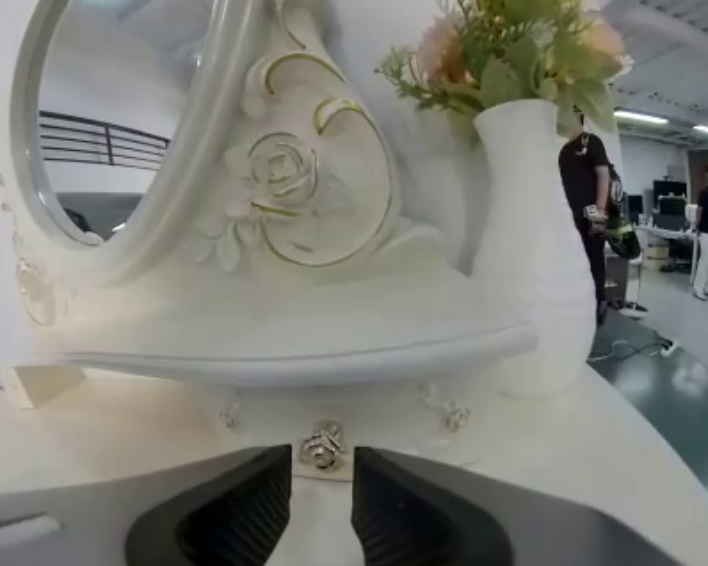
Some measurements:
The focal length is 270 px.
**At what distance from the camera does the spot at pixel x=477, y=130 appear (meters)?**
0.191

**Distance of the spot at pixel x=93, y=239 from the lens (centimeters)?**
28.8

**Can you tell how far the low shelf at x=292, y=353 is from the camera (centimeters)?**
12.6

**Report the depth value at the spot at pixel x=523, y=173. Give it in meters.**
0.170

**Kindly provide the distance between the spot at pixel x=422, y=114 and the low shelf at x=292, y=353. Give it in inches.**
8.3

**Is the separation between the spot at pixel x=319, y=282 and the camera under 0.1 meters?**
no

